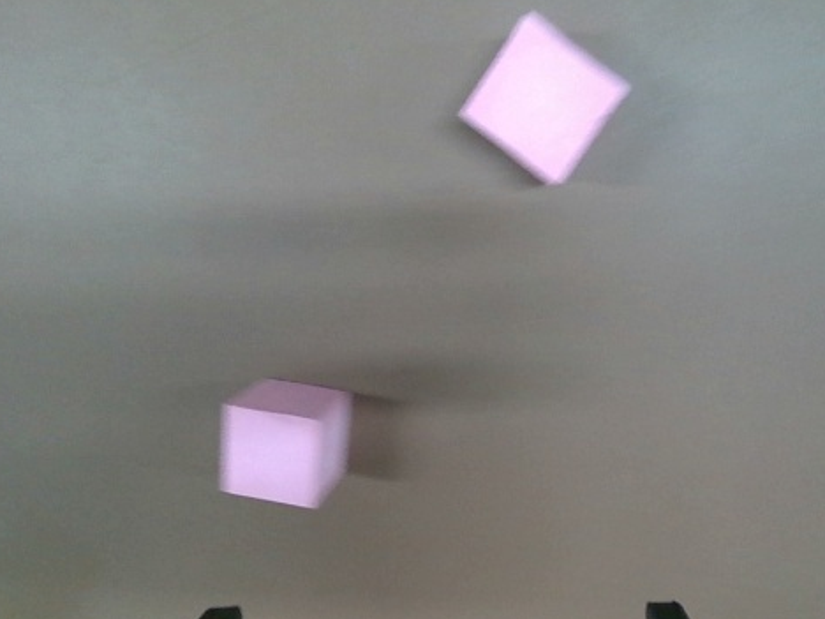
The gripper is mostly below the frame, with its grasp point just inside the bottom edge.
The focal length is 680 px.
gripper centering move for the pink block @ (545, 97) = 41 mm to the right, 176 mm up
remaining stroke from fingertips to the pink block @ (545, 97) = 217 mm
